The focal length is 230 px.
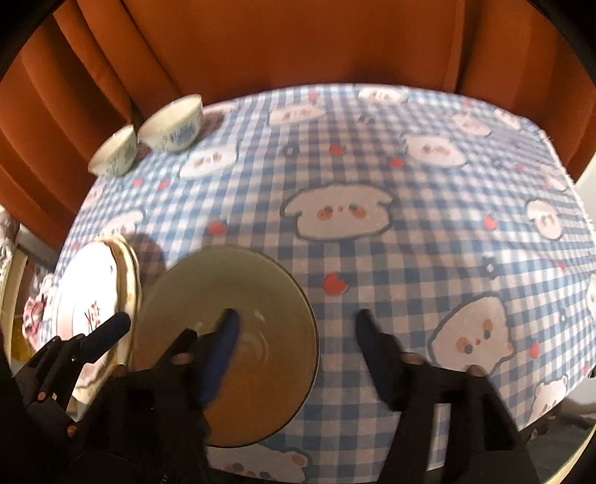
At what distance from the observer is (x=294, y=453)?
13.5 centimetres

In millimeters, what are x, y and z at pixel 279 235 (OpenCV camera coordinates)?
(-17, -20, 228)

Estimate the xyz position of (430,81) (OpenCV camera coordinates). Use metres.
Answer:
(0.280, -0.363, 0.313)

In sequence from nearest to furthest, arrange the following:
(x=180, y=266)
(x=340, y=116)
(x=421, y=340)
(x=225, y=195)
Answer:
(x=180, y=266)
(x=421, y=340)
(x=225, y=195)
(x=340, y=116)

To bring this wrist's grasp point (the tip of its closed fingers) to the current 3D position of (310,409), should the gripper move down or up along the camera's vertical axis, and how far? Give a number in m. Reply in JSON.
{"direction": "down", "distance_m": 0.086}

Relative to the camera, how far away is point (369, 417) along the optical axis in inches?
5.60

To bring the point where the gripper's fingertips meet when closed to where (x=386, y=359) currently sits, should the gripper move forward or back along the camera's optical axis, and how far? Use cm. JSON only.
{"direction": "back", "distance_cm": 5.3}

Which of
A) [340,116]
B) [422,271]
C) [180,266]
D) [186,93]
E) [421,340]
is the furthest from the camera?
[186,93]

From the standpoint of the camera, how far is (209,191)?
27.4 cm

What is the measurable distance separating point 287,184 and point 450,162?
23.0 centimetres

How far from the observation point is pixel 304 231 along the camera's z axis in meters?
0.226

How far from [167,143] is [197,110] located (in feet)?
0.229

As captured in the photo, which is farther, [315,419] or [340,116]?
[340,116]

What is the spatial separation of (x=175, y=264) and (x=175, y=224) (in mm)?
146

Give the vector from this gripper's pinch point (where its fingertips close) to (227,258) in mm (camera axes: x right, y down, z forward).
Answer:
(-44, -35, 11)

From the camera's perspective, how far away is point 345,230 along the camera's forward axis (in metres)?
0.220

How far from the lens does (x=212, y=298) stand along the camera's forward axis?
0.149 meters

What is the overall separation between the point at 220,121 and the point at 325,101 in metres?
0.199

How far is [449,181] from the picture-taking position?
23.3cm

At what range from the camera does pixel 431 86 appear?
32.2 cm

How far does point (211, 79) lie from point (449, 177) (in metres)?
0.468

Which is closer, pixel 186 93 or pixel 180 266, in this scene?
pixel 180 266

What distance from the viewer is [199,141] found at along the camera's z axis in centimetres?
34.1

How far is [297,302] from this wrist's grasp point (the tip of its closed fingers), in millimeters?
12

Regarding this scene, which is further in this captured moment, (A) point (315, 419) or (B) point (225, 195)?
(B) point (225, 195)

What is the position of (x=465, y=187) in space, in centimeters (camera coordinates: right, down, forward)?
(21.6, -8.8, 22.6)

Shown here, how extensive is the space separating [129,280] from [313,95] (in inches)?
16.76
